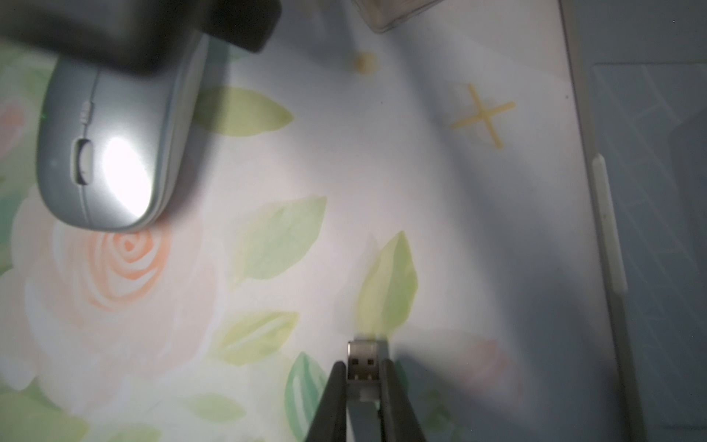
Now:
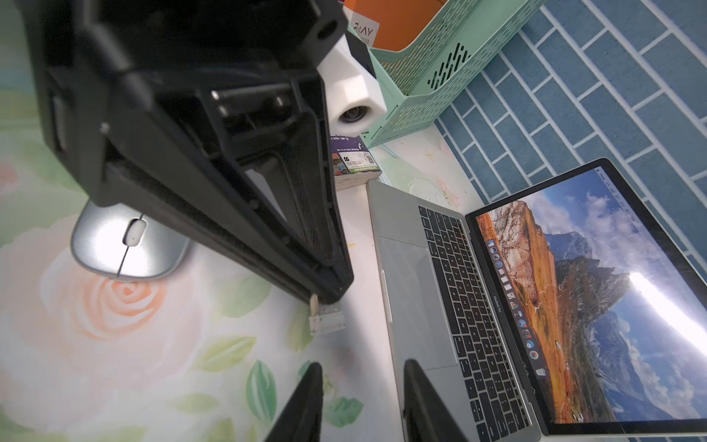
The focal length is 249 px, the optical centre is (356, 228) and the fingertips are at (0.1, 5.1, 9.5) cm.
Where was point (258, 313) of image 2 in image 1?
[301, 271]
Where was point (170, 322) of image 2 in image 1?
[177, 287]
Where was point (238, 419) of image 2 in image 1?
[271, 440]
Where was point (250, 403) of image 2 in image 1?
[291, 420]
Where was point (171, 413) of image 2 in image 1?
[186, 416]
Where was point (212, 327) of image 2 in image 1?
[231, 296]
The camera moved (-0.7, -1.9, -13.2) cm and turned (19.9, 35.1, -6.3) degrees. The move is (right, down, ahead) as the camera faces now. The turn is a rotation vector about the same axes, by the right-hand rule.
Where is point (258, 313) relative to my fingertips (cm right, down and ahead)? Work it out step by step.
Same point in image 1: (301, 271)
Lens distortion: small
With the camera's turn undone = (301, 271) rotated by (-19.9, -35.1, 6.3) degrees = (31, 401)
Disparity in x = 31 − 258 = -227 px
Pixels from centre = 31 − 356 = -325 px
Depth = (focal length × move right − pixels from centre × move ahead) ÷ disparity = (249 × (-0.7) − (-325) × (-13.2)) ÷ (-227) = (-174.3 − 4290) ÷ (-227) = -4464.3 ÷ (-227) = 19.7 cm
Right of the camera ≈ -7.7 cm
Down from the camera ≈ 6.2 cm
Offset = (right, down, depth) − fingertips = (-7.7, 6.2, 19.7) − (0.1, 5.1, 9.5) = (-7.8, 1.1, 10.2) cm
Between the fingers? no
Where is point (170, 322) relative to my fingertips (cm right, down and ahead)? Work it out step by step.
Same point in image 1: (177, 287)
Lens distortion: small
With the camera's turn undone = (177, 287) rotated by (-19.9, -35.1, 6.3) degrees = (-651, 541)
Disparity in x = -651 − 170 = -821 px
Pixels from centre = -651 − 356 = -1007 px
Depth = (focal length × move right − pixels from centre × move ahead) ÷ disparity = (249 × (-0.7) − (-1007) × (-13.2)) ÷ (-821) = (-174.3 − 13292.4) ÷ (-821) = -13466.7 ÷ (-821) = 16.4 cm
Right of the camera ≈ -12.3 cm
Down from the camera ≈ 5.8 cm
Offset = (right, down, depth) − fingertips = (-12.3, 5.8, 16.4) − (0.1, 5.1, 9.5) = (-12.4, 0.7, 6.9) cm
Between the fingers? no
